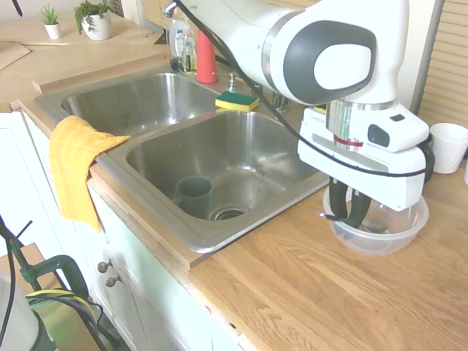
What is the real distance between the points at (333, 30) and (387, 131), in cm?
13.1
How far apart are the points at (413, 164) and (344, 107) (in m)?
0.10
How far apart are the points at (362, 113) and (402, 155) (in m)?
0.07
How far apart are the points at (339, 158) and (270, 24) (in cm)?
20.2
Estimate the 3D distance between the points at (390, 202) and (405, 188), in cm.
3.3
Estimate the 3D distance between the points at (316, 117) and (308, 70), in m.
0.18
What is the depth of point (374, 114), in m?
0.46
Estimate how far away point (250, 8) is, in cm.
46.1
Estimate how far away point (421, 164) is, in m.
0.46
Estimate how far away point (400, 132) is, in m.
0.44
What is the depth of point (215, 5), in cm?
43.5
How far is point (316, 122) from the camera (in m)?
0.55
